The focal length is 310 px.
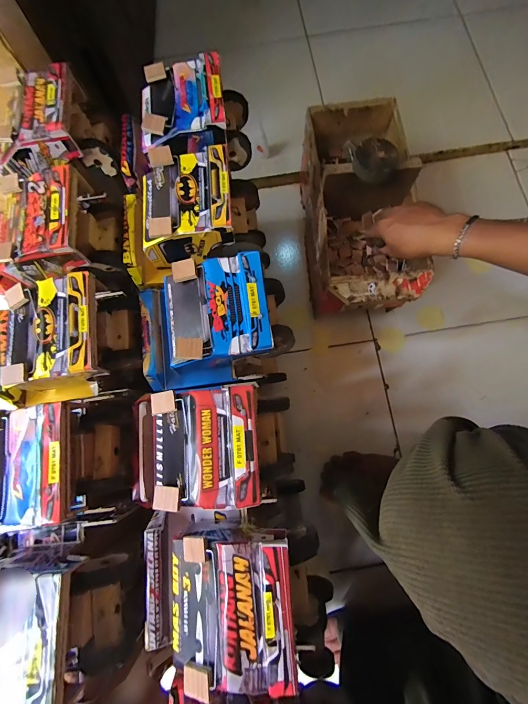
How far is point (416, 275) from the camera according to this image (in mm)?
466

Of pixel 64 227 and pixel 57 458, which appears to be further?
pixel 64 227

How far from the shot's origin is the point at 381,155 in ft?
1.48

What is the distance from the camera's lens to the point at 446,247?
0.38 meters

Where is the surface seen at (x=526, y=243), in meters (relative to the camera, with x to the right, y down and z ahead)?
(0.282, -0.116, 0.331)

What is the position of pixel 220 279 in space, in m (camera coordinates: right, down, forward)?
(-0.043, -0.072, 0.305)

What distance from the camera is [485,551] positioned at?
14.4 centimetres

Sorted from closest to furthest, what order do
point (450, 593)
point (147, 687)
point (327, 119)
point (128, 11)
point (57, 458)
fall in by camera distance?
point (450, 593)
point (57, 458)
point (147, 687)
point (327, 119)
point (128, 11)

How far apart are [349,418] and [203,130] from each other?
511mm

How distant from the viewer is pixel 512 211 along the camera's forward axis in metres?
0.68

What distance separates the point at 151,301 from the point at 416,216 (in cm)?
35.9

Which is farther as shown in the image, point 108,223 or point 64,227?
point 108,223

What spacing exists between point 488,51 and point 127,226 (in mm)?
1034

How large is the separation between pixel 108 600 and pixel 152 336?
253 mm

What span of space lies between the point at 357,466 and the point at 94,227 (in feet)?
1.78

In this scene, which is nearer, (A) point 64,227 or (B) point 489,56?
(A) point 64,227

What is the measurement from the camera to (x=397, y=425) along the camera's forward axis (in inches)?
23.10

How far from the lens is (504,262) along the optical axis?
0.35 m

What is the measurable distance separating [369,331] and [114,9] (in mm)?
777

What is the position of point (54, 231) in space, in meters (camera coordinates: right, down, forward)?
(-0.215, -0.124, 0.316)

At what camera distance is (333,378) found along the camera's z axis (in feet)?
2.00

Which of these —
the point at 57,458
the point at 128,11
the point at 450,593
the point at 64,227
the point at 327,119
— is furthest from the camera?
the point at 128,11

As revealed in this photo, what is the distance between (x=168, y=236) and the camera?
0.32 metres
